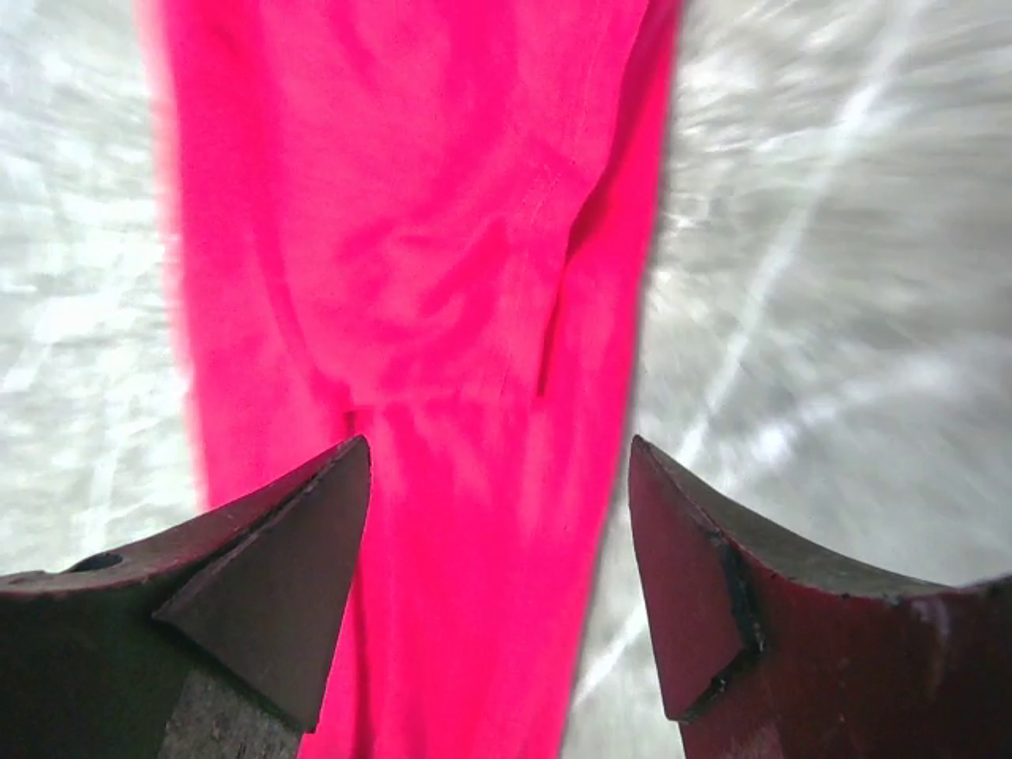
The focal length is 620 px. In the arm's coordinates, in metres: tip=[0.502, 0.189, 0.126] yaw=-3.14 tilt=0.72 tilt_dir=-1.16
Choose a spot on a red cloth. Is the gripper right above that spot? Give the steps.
Red cloth: at (416, 181)
Going straight down, the gripper lands at: (597, 364)
Offset right in the picture ≈ -0.077 m
Offset up in the picture ≈ 0.073 m
Picture right, in the arm's axes = (cos(yaw), sin(yaw)) = (cos(-3.14), sin(-3.14)) = (-1.000, -0.002)
Picture up, in the arm's axes = (-sin(yaw), cos(yaw)) = (0.002, -1.000)
Move = offset right · picture right + offset up · picture up = -0.077 · (-1.000, -0.002) + 0.073 · (0.002, -1.000) = (0.077, -0.073) m
New position = tip + move = (0.502, 0.189) + (0.077, -0.073) = (0.579, 0.116) m
Distance to move = √(0.077² + (-0.073)²) = 0.106 m
Lined up (within 0.02 m)? 0.106 ≥ 0.02, so no
